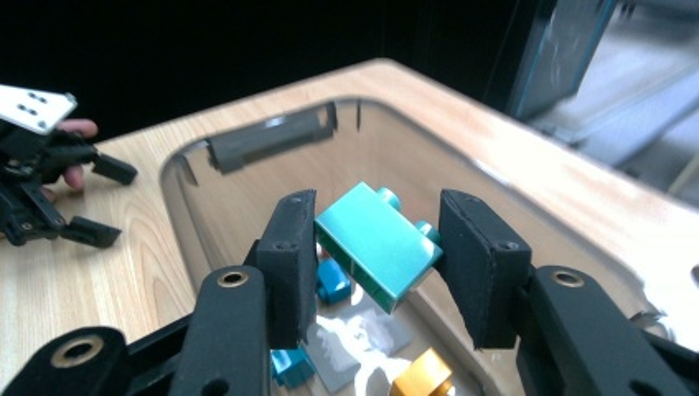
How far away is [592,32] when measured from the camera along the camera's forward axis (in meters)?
1.600

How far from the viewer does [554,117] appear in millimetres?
1754

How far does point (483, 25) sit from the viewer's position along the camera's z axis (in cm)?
124.0

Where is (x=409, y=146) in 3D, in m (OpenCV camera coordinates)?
(0.043, -0.037, 0.254)

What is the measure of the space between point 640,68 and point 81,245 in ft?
9.437

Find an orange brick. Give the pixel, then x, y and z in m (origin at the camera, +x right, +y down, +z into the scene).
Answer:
(421,375), at (0.043, 0.106, 0.213)

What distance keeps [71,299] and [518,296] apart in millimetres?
350

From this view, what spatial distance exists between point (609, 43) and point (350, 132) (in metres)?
3.029

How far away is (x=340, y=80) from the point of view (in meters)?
0.597

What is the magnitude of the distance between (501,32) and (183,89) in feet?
3.429

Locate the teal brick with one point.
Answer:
(375, 243)

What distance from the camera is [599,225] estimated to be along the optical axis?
351 millimetres

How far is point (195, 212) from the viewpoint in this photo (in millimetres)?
220

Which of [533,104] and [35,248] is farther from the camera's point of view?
[533,104]

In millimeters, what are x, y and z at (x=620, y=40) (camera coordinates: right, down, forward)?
(1939, -1119, 2530)

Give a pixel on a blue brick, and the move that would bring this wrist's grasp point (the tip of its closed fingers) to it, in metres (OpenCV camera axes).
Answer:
[332,279], offset (-0.021, 0.058, 0.168)

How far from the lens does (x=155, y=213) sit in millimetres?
367

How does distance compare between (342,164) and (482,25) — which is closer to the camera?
(342,164)

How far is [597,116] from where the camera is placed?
176.9cm

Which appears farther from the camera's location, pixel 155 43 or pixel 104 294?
pixel 155 43
